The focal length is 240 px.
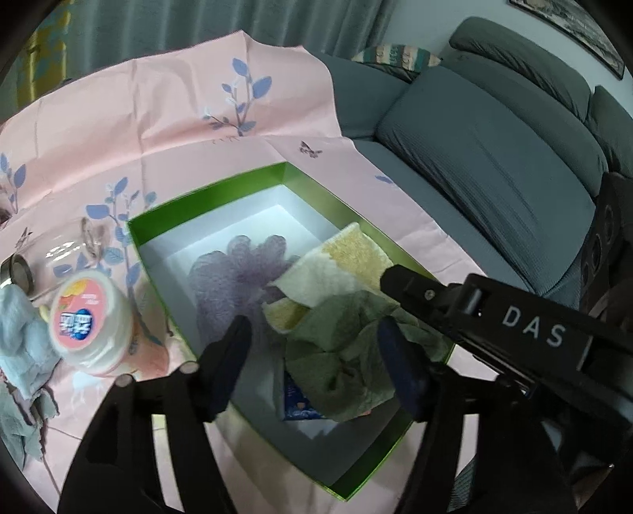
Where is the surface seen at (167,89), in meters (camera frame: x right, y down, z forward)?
(-0.298, -0.337, 0.324)

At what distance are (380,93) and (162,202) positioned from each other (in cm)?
68.0

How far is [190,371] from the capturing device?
0.07m

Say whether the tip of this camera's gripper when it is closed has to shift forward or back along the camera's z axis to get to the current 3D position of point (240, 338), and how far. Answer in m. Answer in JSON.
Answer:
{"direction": "back", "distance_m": 0.036}

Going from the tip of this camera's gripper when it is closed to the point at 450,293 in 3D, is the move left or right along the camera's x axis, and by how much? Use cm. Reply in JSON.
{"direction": "right", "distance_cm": 5.3}

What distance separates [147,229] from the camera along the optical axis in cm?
18.9

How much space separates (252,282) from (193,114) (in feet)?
1.30

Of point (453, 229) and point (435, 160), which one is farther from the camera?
point (435, 160)

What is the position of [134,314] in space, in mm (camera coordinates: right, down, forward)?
(-118, 36, 122)

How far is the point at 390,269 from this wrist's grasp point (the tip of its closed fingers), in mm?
50

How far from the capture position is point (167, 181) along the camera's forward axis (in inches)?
12.27

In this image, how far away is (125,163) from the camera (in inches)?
12.98

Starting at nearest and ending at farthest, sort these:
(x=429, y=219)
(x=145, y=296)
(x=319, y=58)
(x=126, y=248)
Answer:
(x=145, y=296) < (x=126, y=248) < (x=429, y=219) < (x=319, y=58)

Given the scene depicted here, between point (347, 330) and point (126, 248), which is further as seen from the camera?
point (126, 248)

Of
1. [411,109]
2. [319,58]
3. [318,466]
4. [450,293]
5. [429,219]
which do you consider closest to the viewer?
[450,293]

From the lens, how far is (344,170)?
0.46 meters

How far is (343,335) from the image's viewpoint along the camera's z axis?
0.532 ft

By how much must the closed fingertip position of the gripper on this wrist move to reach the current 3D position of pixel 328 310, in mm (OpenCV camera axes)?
(8, 2, 40)

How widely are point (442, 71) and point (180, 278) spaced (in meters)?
0.85

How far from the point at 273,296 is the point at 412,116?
0.64 m

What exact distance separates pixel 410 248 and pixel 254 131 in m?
0.40

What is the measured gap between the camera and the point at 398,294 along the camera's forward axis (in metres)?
0.12

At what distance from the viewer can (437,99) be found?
0.52 m

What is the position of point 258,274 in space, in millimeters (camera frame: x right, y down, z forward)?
(-53, 14, 217)

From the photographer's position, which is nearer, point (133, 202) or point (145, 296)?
point (145, 296)

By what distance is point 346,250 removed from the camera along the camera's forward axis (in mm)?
216

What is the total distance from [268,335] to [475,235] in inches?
20.41
